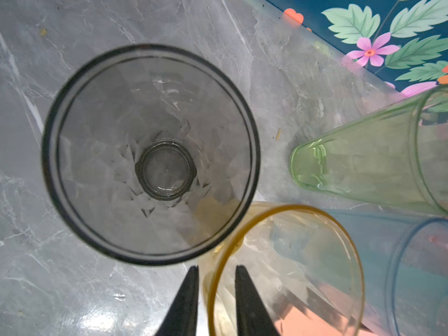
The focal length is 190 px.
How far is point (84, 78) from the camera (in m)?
0.071
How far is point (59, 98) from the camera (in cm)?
6.9
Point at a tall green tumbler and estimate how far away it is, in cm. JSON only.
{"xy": [411, 156], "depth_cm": 11.5}
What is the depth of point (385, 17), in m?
0.249
